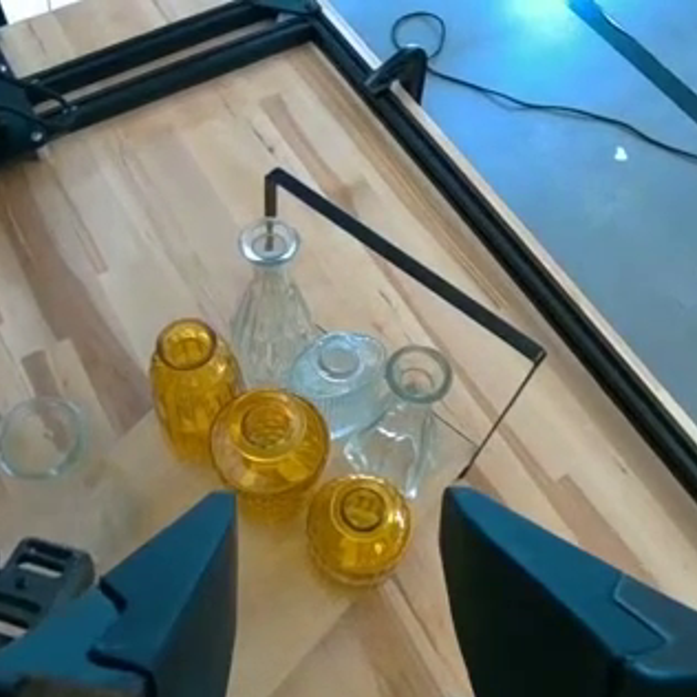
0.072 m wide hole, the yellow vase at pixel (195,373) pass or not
Yes
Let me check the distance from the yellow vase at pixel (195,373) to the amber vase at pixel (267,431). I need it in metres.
0.056
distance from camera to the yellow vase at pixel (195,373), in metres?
0.428
